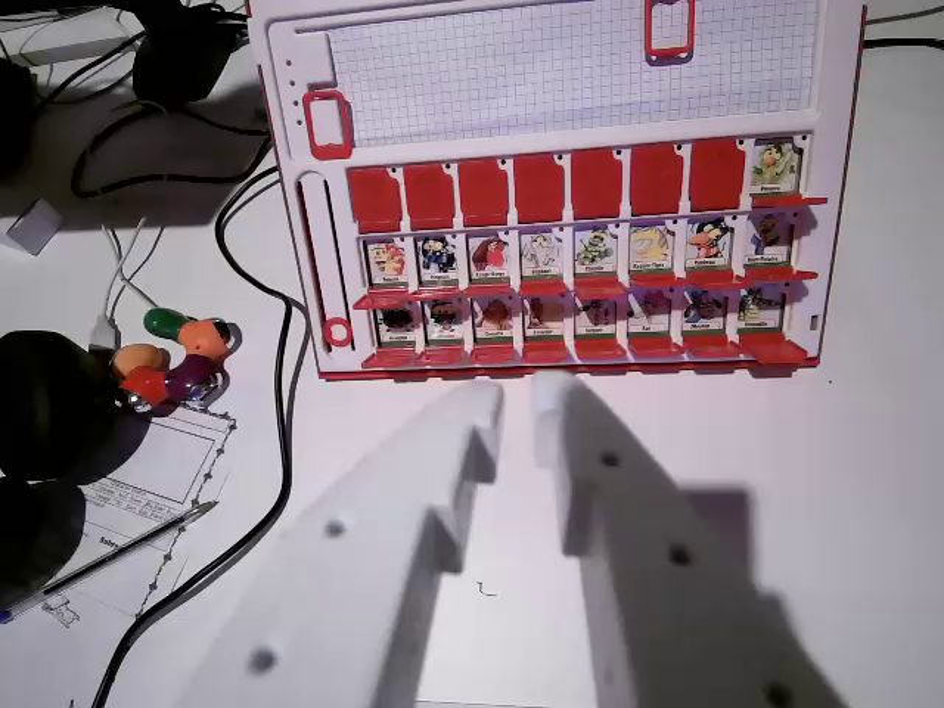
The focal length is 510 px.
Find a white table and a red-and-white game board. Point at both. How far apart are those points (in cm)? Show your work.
White table: pixel (885, 487), depth ≈ 28.0 cm
Red-and-white game board: pixel (562, 192), depth ≈ 28.7 cm
Offset across the image ≈ 24.0 cm
Depth offset = 28.7 - 28.0 = 0.7 cm
Distance = sqrt(offset across the image^2 + depth offset^2) = sqrt(24.0^2 + 0.7^2) = 24.0 cm
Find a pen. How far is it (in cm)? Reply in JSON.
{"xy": [133, 543], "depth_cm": 31.3}
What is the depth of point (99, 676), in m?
0.281
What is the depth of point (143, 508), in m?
0.322
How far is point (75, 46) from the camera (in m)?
0.549
